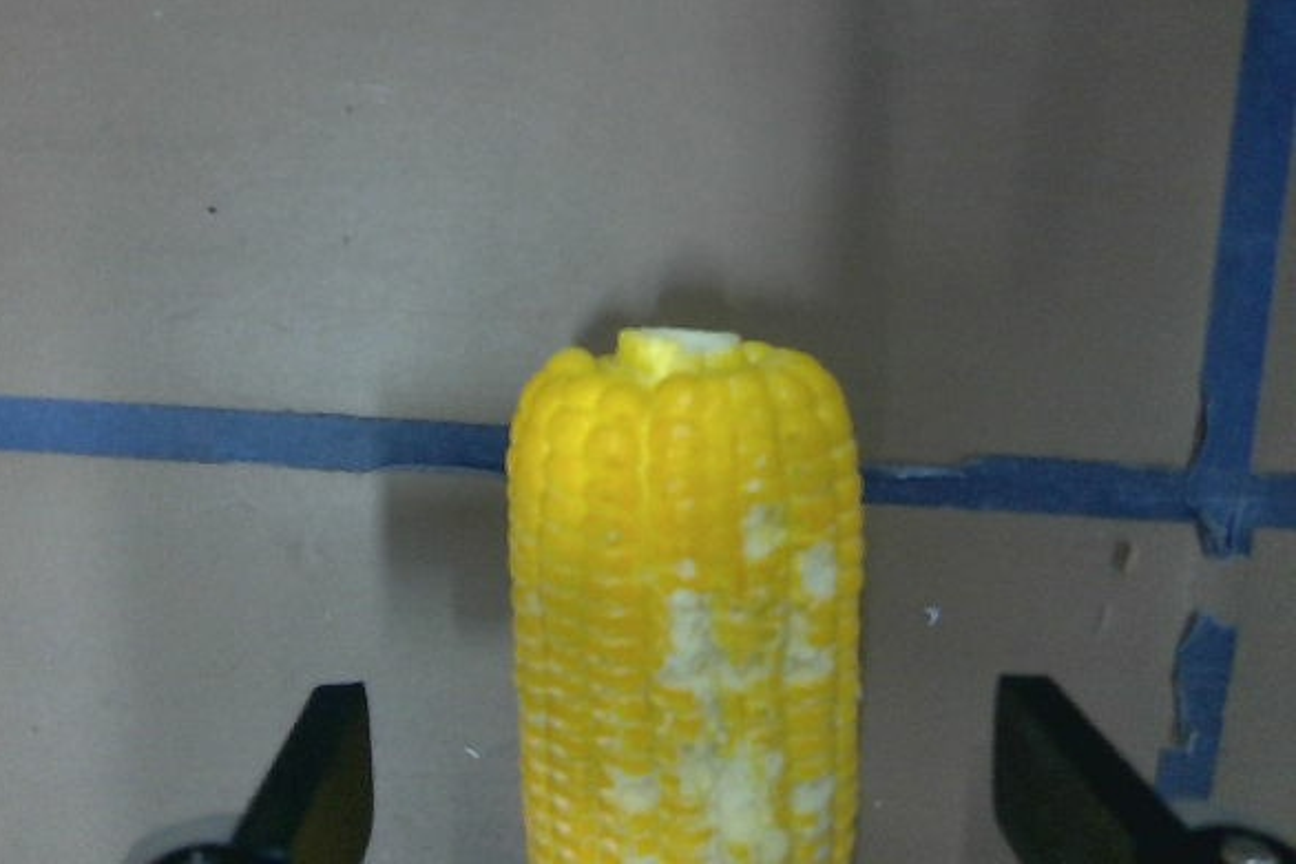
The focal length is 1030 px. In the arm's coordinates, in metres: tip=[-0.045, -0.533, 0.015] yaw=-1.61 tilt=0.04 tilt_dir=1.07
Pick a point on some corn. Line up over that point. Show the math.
Corn: pixel (688, 602)
Where the gripper would land: (673, 705)
Gap right in the picture ≈ 0.002 m
Gap up in the picture ≈ 0.027 m
Picture right, in the arm's axes = (cos(yaw), sin(yaw)) = (cos(-1.61), sin(-1.61)) = (-0.039, -0.999)
Picture up, in the arm's axes = (-sin(yaw), cos(yaw)) = (0.999, -0.039)
Move = gap right × picture right + gap up × picture up = 0.002 × (-0.039, -0.999) + 0.027 × (0.999, -0.039) = (0.027, -0.003) m
Target = tip + move = (-0.045, -0.533) + (0.027, -0.003) = (-0.018, -0.536) m
Length of the move = √(0.027² + (-0.003)²) = 0.027 m
Lined up to begin with (within 0.02 m)? 0.027 ≥ 0.02, so no
